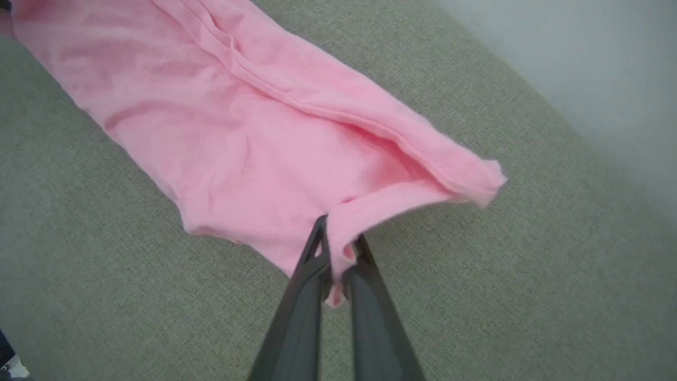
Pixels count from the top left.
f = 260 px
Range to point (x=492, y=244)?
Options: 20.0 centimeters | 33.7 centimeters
20.0 centimeters
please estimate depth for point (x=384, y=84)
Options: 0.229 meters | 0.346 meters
0.229 meters
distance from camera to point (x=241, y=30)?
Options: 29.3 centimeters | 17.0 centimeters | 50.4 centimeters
17.0 centimeters
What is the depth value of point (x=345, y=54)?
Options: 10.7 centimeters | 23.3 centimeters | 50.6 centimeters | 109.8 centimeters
23.3 centimeters
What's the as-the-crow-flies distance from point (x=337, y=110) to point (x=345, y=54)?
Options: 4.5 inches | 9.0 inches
4.5 inches
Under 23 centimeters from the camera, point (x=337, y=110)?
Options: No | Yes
Yes
